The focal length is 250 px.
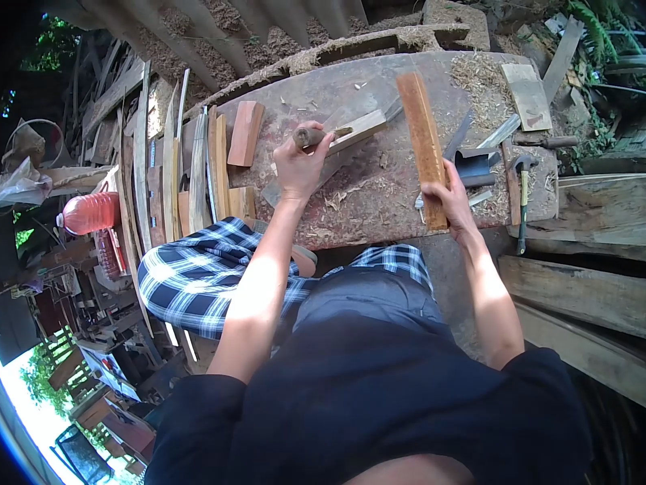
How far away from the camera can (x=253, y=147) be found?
0.621 meters

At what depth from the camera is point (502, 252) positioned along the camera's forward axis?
3.506 ft

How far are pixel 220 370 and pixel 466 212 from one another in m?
0.414

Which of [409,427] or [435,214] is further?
[435,214]

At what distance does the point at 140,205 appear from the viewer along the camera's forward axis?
76.9cm

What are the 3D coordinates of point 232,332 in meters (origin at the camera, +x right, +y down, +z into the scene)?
(-0.115, 0.112, 0.284)

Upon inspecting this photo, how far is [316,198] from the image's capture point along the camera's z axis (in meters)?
0.627

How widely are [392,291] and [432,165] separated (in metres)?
0.217

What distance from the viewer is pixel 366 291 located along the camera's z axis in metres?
0.357

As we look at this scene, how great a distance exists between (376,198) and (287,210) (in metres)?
0.300

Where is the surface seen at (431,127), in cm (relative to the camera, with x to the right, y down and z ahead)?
(17.9, -19.4, 35.6)

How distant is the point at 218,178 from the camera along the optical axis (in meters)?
0.646

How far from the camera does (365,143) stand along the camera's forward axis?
1.859 feet

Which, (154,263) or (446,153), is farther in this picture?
(446,153)

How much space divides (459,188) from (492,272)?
15.4 centimetres

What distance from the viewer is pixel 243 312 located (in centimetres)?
30.7

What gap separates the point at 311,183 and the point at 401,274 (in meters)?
0.237

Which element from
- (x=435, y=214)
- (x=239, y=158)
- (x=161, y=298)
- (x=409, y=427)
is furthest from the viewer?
(x=239, y=158)

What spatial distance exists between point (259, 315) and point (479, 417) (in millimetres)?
275

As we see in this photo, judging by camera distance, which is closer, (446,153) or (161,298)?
(161,298)

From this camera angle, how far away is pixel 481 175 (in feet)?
1.610

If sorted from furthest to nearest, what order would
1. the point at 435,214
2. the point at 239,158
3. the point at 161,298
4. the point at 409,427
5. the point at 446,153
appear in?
the point at 239,158 → the point at 446,153 → the point at 435,214 → the point at 161,298 → the point at 409,427

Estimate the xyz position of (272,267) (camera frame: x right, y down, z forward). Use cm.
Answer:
(-6.9, 3.4, 33.7)
